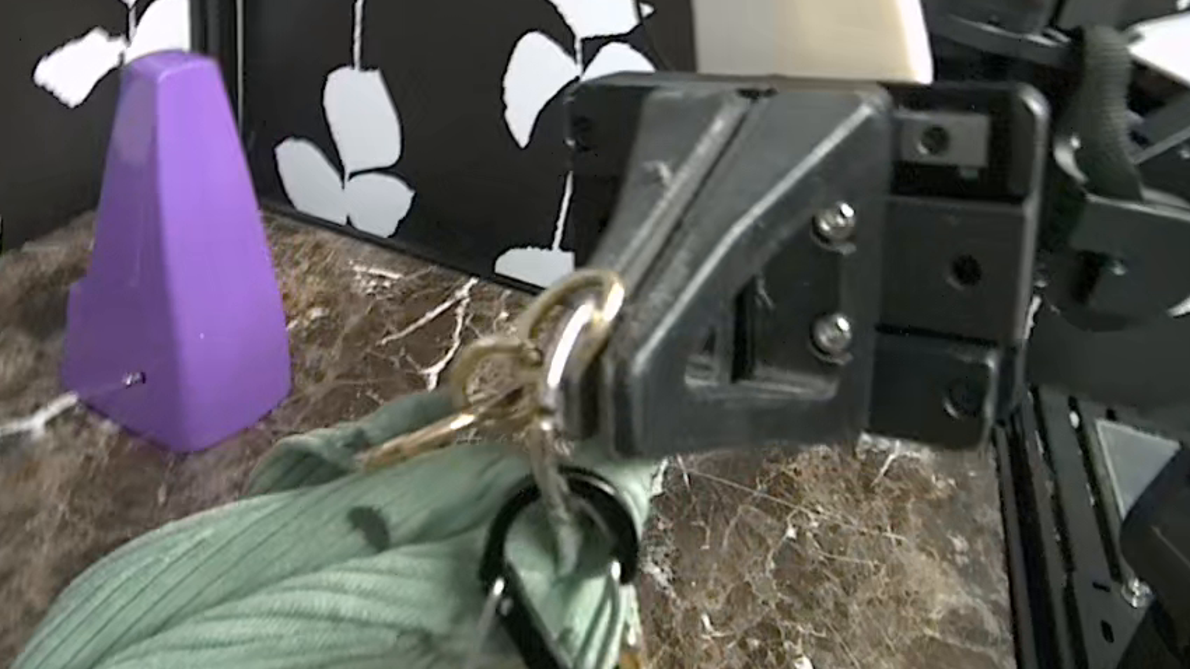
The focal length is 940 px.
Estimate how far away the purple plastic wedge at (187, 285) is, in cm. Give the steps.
Actual size ≈ 20.3 cm
Edges: (166, 446), (216, 65)
Size in the image = √((216 - 166)² + (446 - 65)²) = 384 px
Depth = focal length · actual size / size in the image = 940 · 20.3 / 384 = 49.7 cm
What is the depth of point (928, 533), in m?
0.590
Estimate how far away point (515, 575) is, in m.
0.136
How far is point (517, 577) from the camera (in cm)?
13.6
